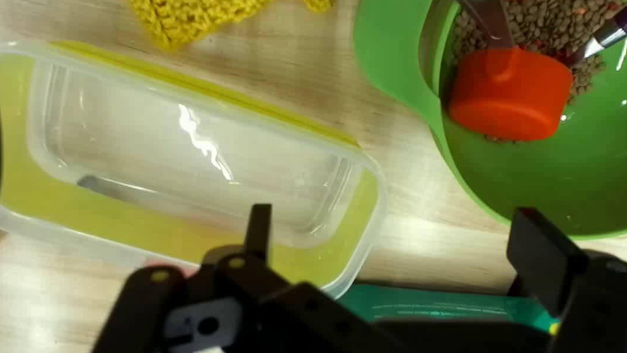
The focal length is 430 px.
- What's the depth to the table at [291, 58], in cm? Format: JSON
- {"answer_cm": 28.7}
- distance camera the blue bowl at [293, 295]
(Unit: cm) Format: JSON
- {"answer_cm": null}
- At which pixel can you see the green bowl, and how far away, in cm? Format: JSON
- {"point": [602, 171], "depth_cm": 29.2}
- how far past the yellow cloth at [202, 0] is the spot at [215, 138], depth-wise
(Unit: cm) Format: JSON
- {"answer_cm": 7.6}
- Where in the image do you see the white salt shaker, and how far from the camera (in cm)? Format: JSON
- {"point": null, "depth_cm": null}
